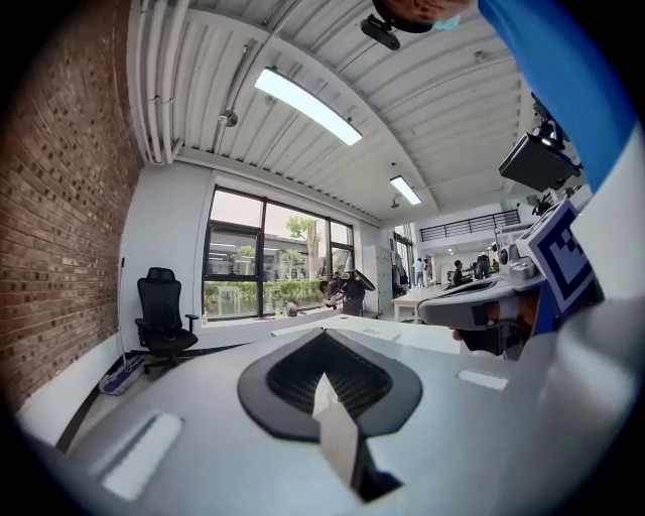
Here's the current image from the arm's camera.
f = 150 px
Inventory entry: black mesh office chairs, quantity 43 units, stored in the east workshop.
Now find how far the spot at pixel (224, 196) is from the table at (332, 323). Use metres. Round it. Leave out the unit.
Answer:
2.6
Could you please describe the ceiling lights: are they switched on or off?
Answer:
The ceiling lights are switched on.
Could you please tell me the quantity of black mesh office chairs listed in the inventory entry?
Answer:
The inventory entry lists 43 units.
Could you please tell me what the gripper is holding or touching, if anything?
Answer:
Nothing that can be seen
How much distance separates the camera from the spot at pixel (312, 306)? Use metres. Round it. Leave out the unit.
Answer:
3.2
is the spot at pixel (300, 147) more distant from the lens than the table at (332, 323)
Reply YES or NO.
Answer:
YES
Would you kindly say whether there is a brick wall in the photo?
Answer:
Yes, on the left
